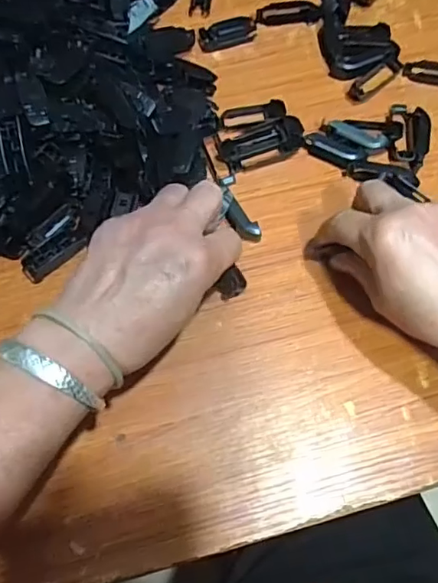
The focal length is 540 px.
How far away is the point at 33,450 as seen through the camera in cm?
27.3

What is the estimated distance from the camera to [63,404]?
0.921ft

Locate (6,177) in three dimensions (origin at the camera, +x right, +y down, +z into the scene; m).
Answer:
(-0.146, -0.078, 0.378)

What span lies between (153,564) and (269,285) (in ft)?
0.667

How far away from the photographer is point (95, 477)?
35.3 centimetres

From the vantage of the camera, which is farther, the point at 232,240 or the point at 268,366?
the point at 268,366

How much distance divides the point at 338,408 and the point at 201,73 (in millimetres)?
287

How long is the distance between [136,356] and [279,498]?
139 millimetres

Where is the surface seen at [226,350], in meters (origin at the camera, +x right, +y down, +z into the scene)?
(0.005, 0.042, 0.387)

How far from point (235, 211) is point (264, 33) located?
0.608 ft

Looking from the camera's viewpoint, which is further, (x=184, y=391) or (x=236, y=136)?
(x=236, y=136)

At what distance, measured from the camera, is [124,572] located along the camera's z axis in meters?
0.336

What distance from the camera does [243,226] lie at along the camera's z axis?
0.409 m

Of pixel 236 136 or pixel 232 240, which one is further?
pixel 236 136

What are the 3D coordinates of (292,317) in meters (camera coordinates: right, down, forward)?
(0.054, 0.019, 0.397)

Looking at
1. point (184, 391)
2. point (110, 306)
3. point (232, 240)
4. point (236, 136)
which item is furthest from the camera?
point (236, 136)

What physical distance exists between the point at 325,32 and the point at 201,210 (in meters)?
0.248

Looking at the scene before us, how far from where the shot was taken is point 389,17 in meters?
0.495

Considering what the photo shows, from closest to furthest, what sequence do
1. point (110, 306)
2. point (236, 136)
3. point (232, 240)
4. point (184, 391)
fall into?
1. point (110, 306)
2. point (232, 240)
3. point (184, 391)
4. point (236, 136)

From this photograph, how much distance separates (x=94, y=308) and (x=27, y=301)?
122mm

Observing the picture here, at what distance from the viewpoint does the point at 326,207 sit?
0.428 metres

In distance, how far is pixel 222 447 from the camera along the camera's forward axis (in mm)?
364

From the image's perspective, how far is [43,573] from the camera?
336mm
